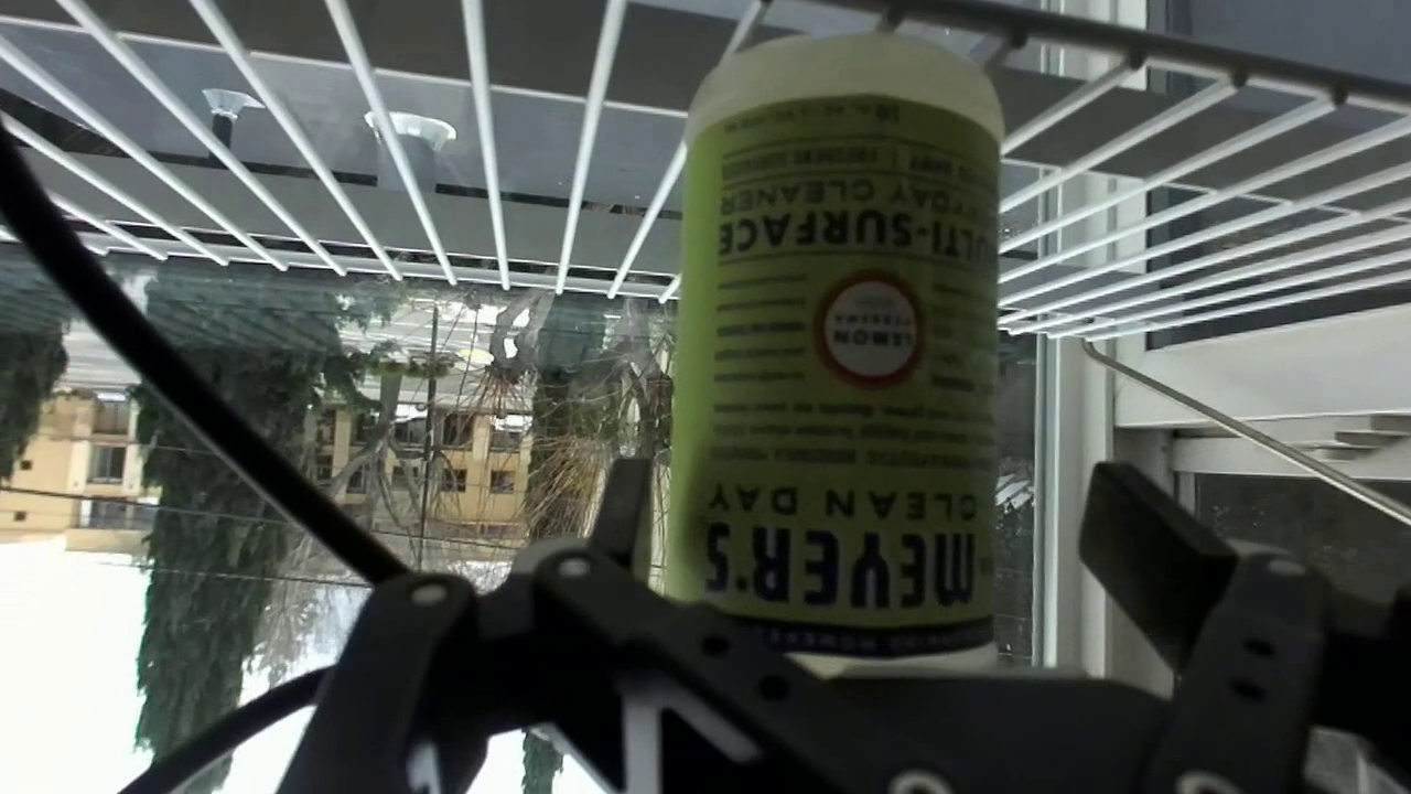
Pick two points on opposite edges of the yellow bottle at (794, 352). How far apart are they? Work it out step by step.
Physical span ≈ 6.2 cm
Endpoints: (677, 351), (995, 356)
Apparent span = √((995 - 677)² + (356 - 351)²) = 318 px
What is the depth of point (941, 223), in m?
0.148
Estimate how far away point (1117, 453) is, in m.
0.487
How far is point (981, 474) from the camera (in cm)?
15.1
